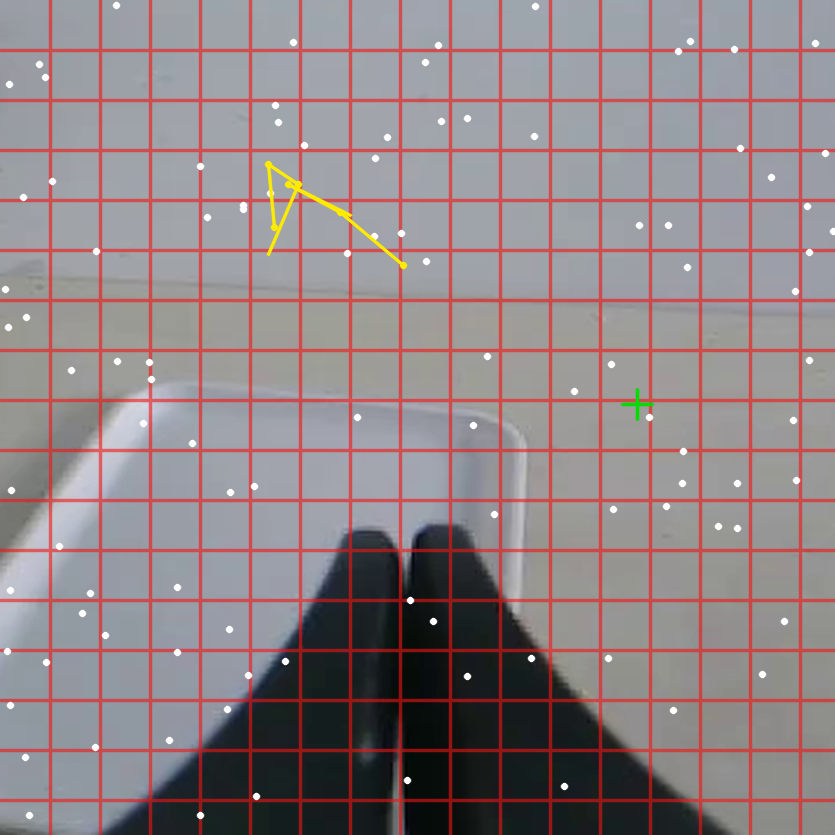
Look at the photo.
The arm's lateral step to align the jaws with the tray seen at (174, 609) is 87 mm to the left.
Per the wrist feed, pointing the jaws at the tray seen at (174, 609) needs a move down.
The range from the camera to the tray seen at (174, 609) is 438 mm.
